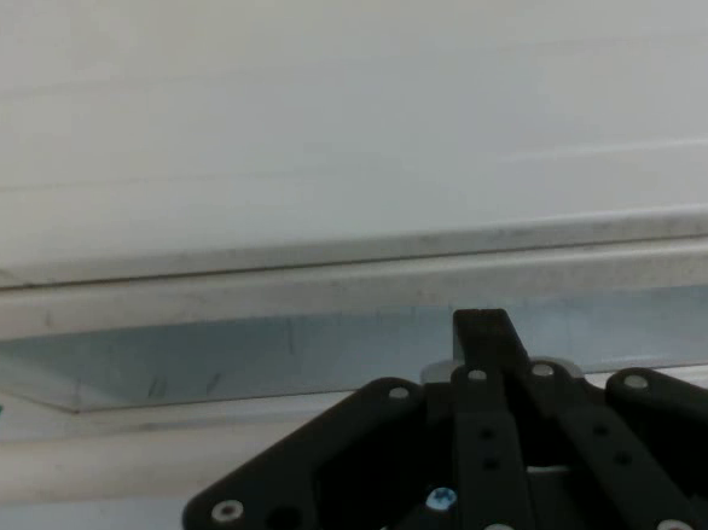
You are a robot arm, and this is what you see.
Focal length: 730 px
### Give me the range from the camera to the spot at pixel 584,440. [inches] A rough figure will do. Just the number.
5

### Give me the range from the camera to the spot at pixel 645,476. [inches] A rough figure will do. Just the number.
4

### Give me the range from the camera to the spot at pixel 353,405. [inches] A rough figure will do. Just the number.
5

